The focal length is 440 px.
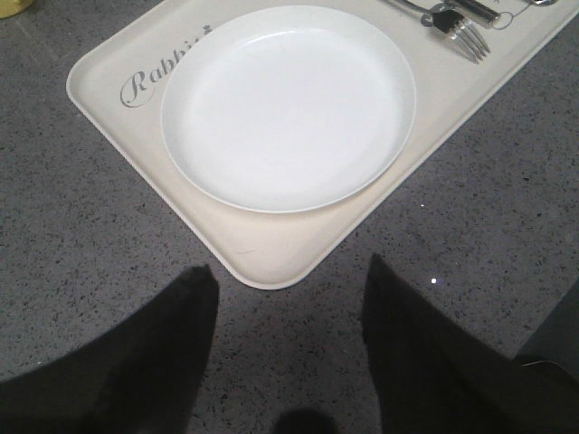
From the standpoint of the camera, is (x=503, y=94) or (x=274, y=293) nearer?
(x=274, y=293)

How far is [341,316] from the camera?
0.268m

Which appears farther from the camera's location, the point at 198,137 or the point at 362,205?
the point at 198,137

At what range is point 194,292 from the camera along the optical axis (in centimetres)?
10.4

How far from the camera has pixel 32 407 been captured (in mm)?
60

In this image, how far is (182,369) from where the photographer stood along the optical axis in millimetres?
95

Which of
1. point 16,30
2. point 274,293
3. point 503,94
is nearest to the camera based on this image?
point 274,293

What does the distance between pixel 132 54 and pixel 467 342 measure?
380 millimetres

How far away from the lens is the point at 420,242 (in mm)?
284

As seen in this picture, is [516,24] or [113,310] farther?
[516,24]

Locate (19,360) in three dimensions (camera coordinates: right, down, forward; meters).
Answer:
(-0.168, 0.102, 0.277)

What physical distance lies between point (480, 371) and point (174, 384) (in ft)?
0.191

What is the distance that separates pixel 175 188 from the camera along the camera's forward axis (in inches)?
12.52

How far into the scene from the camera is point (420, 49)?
1.165 ft

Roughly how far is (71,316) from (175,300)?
0.230 m

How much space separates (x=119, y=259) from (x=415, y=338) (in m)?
0.256

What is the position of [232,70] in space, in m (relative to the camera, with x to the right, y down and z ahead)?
(-0.047, -0.103, 0.361)

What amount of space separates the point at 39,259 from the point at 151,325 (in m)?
0.268

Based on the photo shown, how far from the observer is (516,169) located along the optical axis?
300mm

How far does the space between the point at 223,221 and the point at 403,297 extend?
21.7 centimetres

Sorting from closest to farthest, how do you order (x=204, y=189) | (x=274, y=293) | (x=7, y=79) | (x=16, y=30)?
(x=274, y=293), (x=204, y=189), (x=7, y=79), (x=16, y=30)

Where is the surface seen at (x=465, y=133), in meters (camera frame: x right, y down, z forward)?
(0.124, -0.045, 0.316)

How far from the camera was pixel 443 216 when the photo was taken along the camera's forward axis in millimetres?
290
